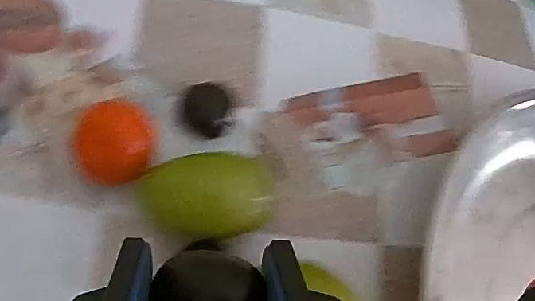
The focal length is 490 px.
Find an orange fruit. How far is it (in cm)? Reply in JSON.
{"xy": [115, 139], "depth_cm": 20.0}
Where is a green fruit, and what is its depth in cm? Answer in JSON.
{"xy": [203, 193], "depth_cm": 19.3}
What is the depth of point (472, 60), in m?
0.272
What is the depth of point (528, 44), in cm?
28.7
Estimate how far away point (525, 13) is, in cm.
29.9
